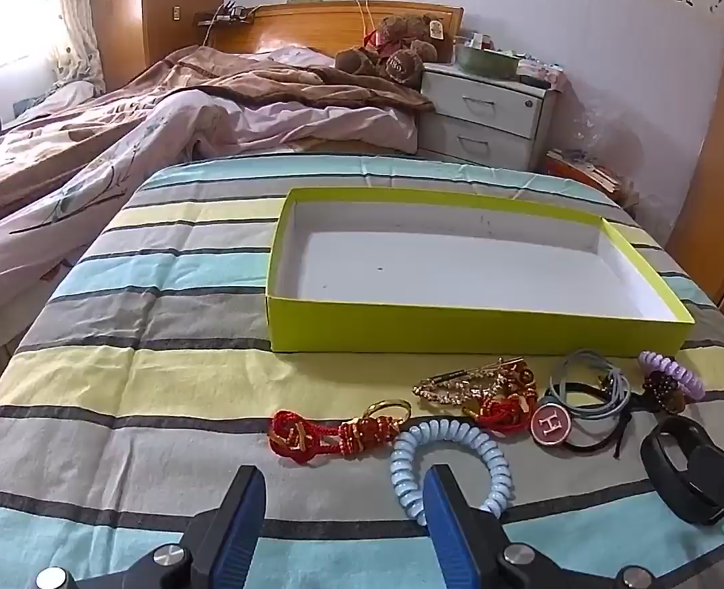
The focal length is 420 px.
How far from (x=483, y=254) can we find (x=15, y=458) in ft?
1.086

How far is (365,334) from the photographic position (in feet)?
0.675

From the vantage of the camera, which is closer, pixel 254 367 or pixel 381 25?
pixel 254 367

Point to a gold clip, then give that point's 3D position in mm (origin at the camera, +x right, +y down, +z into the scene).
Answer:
(474, 386), at (56, 44, 196)

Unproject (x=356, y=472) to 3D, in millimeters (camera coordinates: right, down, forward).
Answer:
(-2, 73, 159)

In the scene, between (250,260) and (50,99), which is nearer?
(250,260)

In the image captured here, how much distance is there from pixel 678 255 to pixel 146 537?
163.3cm

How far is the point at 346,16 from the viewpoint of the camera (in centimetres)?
162.0

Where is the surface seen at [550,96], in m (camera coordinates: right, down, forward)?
(0.620, -0.688, 1.174)

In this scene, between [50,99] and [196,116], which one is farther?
[50,99]

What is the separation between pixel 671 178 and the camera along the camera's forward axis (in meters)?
1.275

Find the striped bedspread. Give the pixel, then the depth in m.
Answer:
[117, 382], 0.185 m

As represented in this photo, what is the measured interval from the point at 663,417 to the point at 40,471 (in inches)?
13.34

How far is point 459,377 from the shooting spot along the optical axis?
7.89 inches

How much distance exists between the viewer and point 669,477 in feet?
0.479

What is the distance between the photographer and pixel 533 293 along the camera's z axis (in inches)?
10.78

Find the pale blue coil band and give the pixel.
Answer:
[450, 453]

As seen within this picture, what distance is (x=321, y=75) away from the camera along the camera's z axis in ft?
4.233

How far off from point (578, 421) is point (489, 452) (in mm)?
63

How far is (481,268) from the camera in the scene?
0.959 ft
